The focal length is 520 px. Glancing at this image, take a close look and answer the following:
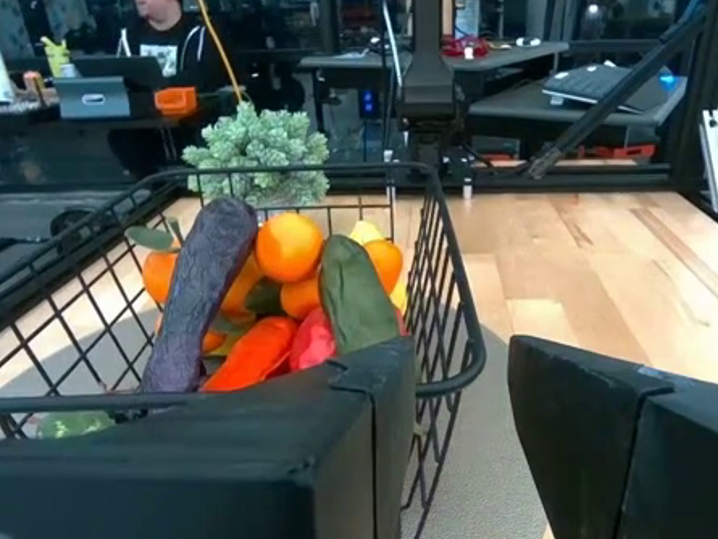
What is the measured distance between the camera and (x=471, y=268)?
531mm

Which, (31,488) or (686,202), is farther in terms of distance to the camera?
(686,202)

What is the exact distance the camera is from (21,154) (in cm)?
360.4

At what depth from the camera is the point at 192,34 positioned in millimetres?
2221

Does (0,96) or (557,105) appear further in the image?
(0,96)

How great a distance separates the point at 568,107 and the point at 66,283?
0.788m

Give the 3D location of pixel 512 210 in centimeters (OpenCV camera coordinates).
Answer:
(19.4, -7.4, 64.1)

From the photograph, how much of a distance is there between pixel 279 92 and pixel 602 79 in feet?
8.136

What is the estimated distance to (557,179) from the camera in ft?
2.242

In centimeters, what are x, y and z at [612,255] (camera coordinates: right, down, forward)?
(26.7, -1.5, 52.4)

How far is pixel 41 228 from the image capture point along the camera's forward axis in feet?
11.205

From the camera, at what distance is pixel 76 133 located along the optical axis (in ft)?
7.397

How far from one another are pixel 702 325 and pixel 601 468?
16.70 inches

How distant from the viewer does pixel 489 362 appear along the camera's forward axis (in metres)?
0.386

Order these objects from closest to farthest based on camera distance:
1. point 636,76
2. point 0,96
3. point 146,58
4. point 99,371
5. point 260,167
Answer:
1. point 99,371
2. point 260,167
3. point 636,76
4. point 146,58
5. point 0,96

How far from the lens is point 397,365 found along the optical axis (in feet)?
0.267

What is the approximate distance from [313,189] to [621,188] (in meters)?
0.417

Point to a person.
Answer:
(162,21)
